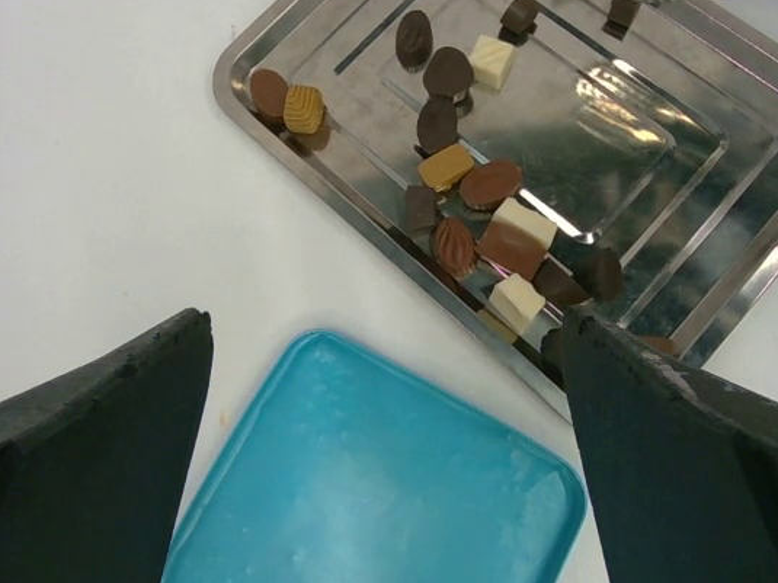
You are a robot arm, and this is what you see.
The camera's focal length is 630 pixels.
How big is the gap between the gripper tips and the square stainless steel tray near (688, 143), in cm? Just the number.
30.2
